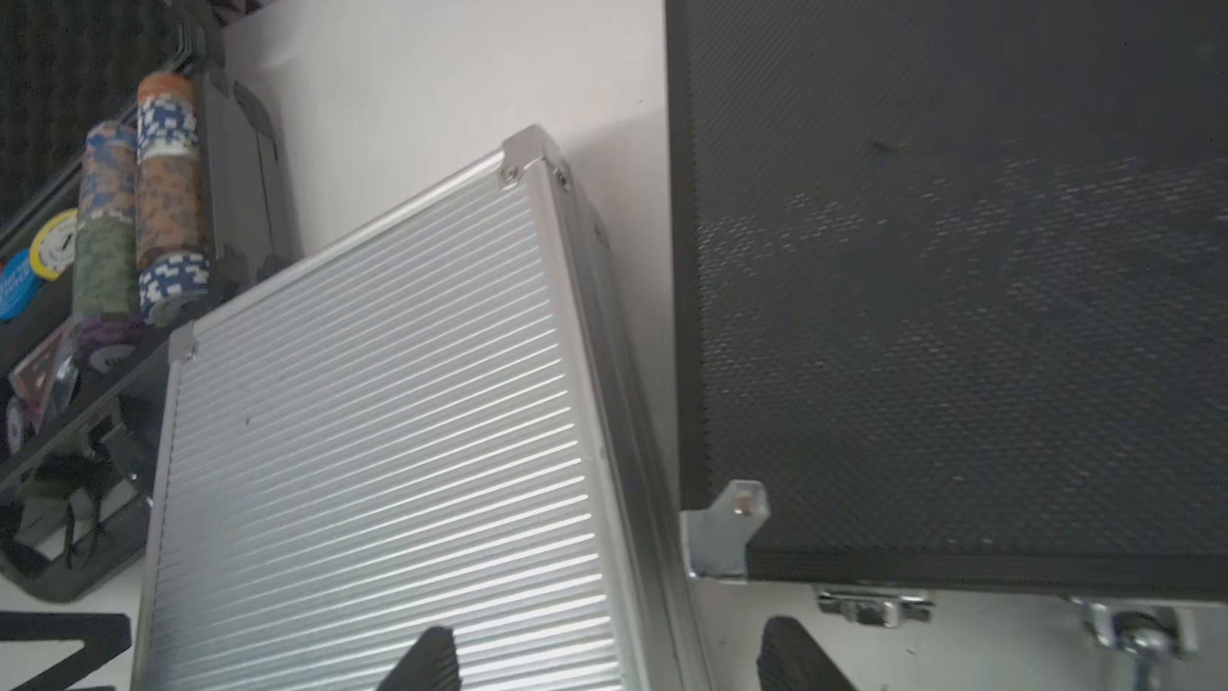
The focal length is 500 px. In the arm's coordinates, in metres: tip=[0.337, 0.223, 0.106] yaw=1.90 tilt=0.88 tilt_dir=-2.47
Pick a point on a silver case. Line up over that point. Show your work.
Silver case: at (408, 468)
Spot straight below the gripper: (617, 619)
Offset right in the image ~ -0.070 m
Offset up in the image ~ 0.040 m
Image right, in the arm's axes = (cos(yaw), sin(yaw)) = (cos(1.90), sin(1.90)) = (-0.323, 0.946)
Image up, in the arm's axes = (-sin(yaw), cos(yaw)) = (-0.946, -0.323)
Move = offset right * image right + offset up * image up = -0.070 * (-0.323, 0.946) + 0.040 * (-0.946, -0.323) = (-0.015, -0.079) m
Goal = tip + move = (0.337, 0.223) + (-0.015, -0.079) = (0.322, 0.144) m
Length of the move = sqrt((-0.015)**2 + (-0.079)**2) = 0.080 m
Lined up to begin with (within 0.02 m)? 0.080 >= 0.02, so no
